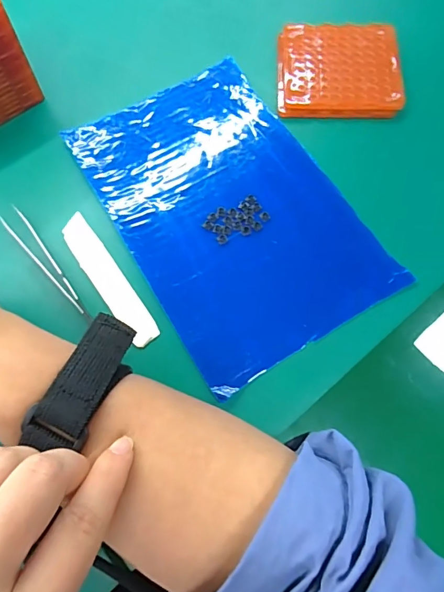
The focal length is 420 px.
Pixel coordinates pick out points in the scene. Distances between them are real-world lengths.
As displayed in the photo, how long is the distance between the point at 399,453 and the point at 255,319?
0.783m

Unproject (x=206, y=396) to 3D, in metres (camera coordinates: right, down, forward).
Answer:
(-0.009, 0.059, 0.246)

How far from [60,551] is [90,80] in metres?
0.336

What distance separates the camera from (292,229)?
0.287 meters

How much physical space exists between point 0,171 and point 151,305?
0.158 meters

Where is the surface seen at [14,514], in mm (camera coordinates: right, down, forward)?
(-65, 68, 130)

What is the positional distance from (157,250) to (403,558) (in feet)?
0.689

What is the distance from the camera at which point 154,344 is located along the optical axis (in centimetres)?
25.9

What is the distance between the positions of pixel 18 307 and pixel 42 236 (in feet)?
0.165

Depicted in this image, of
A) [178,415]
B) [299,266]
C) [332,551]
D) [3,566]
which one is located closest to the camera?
[3,566]

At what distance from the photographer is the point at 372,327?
26.3 cm

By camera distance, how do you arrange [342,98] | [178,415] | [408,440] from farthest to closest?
[408,440] → [342,98] → [178,415]

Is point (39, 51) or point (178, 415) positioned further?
point (39, 51)

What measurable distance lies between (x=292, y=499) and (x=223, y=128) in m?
0.256

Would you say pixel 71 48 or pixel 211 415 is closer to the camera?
pixel 211 415

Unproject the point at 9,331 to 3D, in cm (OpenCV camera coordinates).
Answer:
(-9.9, 1.6, 19.5)

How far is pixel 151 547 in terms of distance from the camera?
177mm

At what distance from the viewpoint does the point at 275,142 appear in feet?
1.020

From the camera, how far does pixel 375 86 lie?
315 millimetres

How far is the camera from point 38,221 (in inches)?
11.22

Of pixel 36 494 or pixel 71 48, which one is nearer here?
pixel 36 494

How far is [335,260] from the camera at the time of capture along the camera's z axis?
27.7cm

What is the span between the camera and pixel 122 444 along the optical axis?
0.590 ft
